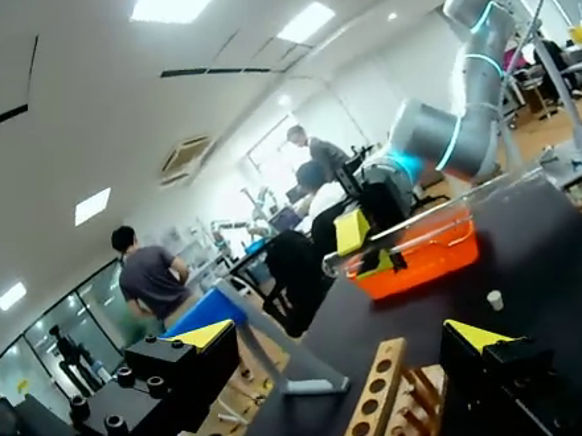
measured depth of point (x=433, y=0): 3.09 m
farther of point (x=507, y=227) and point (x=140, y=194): Point (x=140, y=194)
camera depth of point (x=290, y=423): 0.40 m
